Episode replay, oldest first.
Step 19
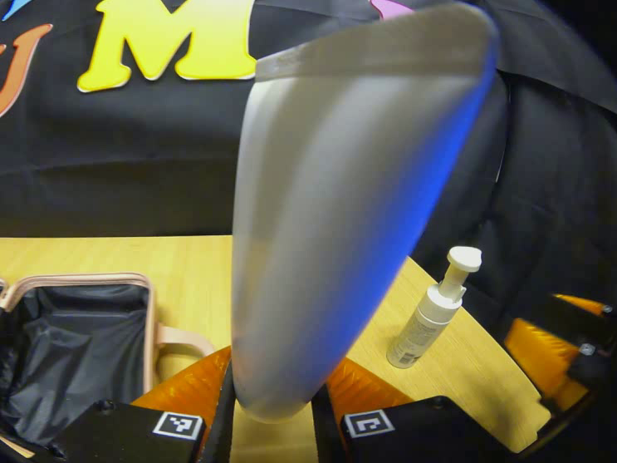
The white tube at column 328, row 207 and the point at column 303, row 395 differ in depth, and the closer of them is the white tube at column 328, row 207.
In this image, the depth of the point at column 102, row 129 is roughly 33 cm.
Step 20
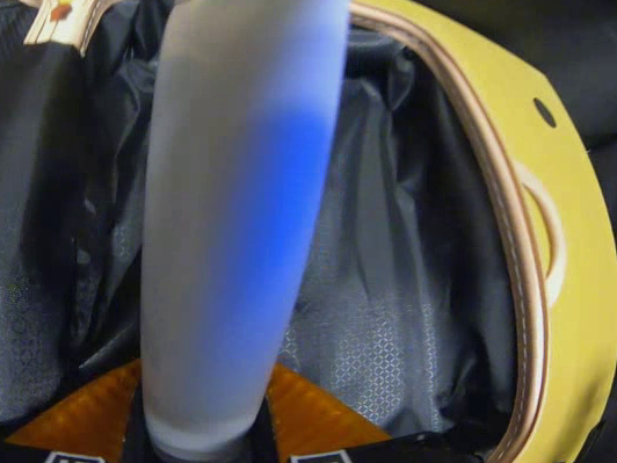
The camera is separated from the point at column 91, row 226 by 12 cm.
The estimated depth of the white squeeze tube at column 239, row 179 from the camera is 5 cm.
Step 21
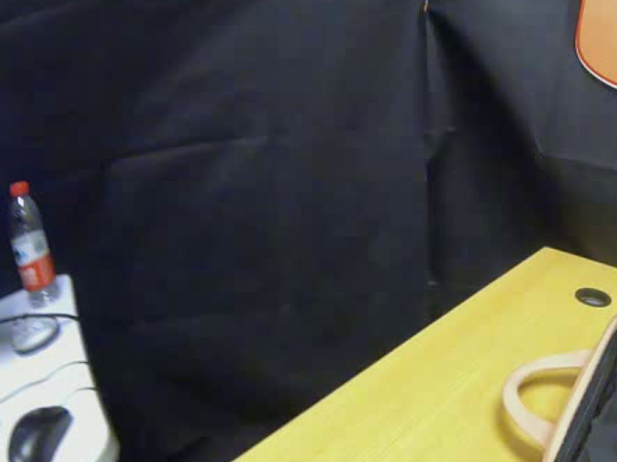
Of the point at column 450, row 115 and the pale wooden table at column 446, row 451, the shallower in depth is the pale wooden table at column 446, row 451.
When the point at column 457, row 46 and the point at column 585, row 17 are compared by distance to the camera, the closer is the point at column 585, row 17.
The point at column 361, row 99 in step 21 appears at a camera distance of 77 cm.
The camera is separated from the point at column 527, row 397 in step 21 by 33 cm.
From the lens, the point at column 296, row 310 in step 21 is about 85 cm away.
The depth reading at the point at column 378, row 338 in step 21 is 89 cm.
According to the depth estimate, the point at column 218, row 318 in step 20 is 7 cm from the camera.
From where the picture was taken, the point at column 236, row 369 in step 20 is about 7 cm away.
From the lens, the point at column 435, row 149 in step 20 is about 21 cm away.
